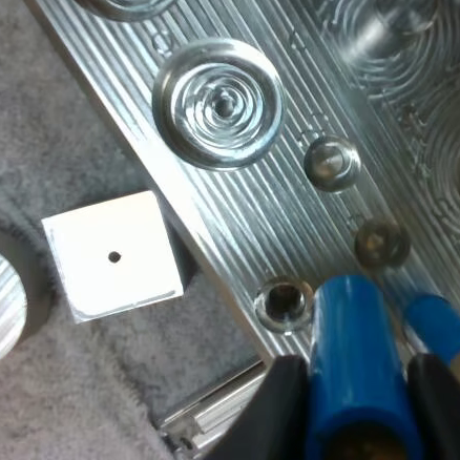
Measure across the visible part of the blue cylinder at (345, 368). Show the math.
Real size ≈ 1.5 cm
Opposite edges: (310, 368), (401, 368)
Apparent size = 401 - 310 = 91 px
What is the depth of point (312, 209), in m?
0.20
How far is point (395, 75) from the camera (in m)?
0.20
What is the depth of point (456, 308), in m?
0.21
